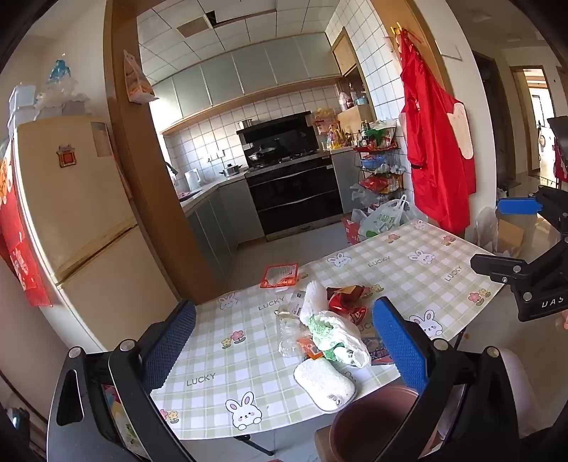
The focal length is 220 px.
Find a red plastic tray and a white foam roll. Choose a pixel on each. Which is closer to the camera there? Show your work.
Red plastic tray: pixel (279, 276), depth ≈ 77.9 cm
White foam roll: pixel (312, 297), depth ≈ 52.0 cm
Comparison: 52.0 < 77.9
Closer: white foam roll
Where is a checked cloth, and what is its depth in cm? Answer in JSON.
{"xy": [408, 263], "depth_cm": 67.4}
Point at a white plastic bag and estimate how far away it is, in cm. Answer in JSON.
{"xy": [341, 338], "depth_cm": 35.8}
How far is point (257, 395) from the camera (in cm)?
40.6
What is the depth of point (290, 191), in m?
2.286
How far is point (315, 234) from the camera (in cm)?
230.7
